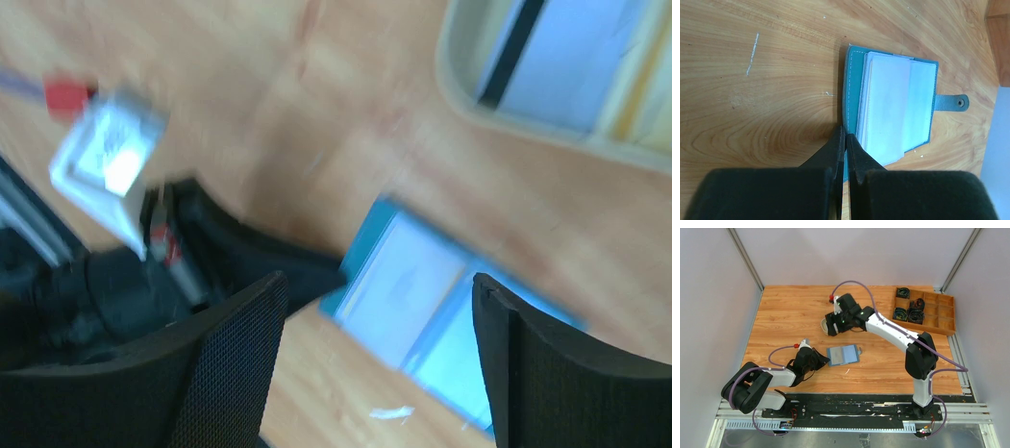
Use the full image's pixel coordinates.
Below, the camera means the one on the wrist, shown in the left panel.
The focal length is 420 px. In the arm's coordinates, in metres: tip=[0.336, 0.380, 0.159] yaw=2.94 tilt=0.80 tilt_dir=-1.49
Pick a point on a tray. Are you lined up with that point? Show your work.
Tray: pixel (449, 77)
Where the gripper would land, going straight down: (444, 236)
Offset right in the picture ≈ 0.004 m
Offset up in the picture ≈ 0.101 m
Picture right, in the arm's axes = (cos(yaw), sin(yaw)) = (cos(2.94), sin(2.94)) = (-0.980, 0.200)
Picture up, in the arm's axes = (-sin(yaw), cos(yaw)) = (-0.200, -0.980)
Move = offset right * picture right + offset up * picture up = 0.004 * (-0.980, 0.200) + 0.101 * (-0.200, -0.980) = (-0.024, -0.098) m
New position = tip + move = (0.336, 0.380) + (-0.024, -0.098) = (0.312, 0.282) m
Length of the move = sqrt((-0.024)^2 + (-0.098)^2) = 0.101 m
Lined up (within 0.02 m)? 0.101 >= 0.02, so no
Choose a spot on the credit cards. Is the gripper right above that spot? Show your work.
Credit cards: pixel (588, 67)
Where the gripper would land, going straight down: (444, 236)
Offset right in the picture ≈ 0.084 m
Offset up in the picture ≈ 0.101 m
Picture right, in the arm's axes = (cos(yaw), sin(yaw)) = (cos(2.94), sin(2.94)) = (-0.980, 0.200)
Picture up, in the arm's axes = (-sin(yaw), cos(yaw)) = (-0.200, -0.980)
Move = offset right * picture right + offset up * picture up = 0.084 * (-0.980, 0.200) + 0.101 * (-0.200, -0.980) = (-0.103, -0.082) m
New position = tip + move = (0.336, 0.380) + (-0.103, -0.082) = (0.233, 0.298) m
Length of the move = sqrt((-0.103)^2 + (-0.082)^2) = 0.132 m
Lined up (within 0.02 m)? 0.132 >= 0.02, so no
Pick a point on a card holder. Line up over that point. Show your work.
Card holder: pixel (425, 307)
Where the gripper would land, going straight down: (444, 236)
Offset right in the picture ≈ -0.012 m
Offset up in the picture ≈ -0.049 m
Picture right, in the arm's axes = (cos(yaw), sin(yaw)) = (cos(2.94), sin(2.94)) = (-0.980, 0.200)
Picture up, in the arm's axes = (-sin(yaw), cos(yaw)) = (-0.200, -0.980)
Move = offset right * picture right + offset up * picture up = -0.012 * (-0.980, 0.200) + (-0.049) * (-0.200, -0.980) = (0.022, 0.046) m
New position = tip + move = (0.336, 0.380) + (0.022, 0.046) = (0.358, 0.426) m
Length of the move = sqrt(0.022^2 + 0.046^2) = 0.051 m
Lined up already (within 0.02 m)? 0.051 >= 0.02, so no
